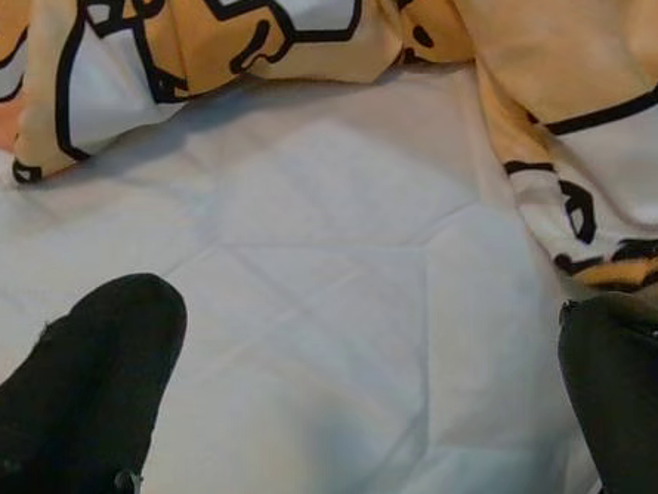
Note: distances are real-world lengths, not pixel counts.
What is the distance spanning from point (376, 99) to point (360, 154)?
37mm

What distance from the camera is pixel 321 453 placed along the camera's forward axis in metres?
0.240

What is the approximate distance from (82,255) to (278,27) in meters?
0.142

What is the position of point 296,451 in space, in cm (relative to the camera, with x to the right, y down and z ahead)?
(-1.3, 8.3, 23.9)

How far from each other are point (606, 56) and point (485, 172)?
7.4 centimetres

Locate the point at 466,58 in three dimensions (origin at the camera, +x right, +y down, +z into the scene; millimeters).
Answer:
(72, -99, 319)

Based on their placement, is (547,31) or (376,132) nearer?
(547,31)

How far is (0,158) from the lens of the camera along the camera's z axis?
315mm

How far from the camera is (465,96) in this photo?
319mm

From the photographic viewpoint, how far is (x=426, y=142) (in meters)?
0.307

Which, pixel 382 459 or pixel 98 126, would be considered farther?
pixel 98 126

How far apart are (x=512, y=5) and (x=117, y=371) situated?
0.243 m

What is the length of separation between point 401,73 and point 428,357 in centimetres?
15.8

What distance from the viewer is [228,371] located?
0.253 m

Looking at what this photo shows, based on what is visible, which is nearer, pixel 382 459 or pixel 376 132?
pixel 382 459

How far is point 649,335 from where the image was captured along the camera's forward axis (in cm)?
8.0

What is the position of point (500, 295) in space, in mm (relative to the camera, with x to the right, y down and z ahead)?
(78, 22, 274)

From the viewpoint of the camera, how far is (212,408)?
246 mm

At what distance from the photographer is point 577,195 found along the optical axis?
276 millimetres

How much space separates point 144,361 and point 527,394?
8.60 inches

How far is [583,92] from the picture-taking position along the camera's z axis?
0.257m
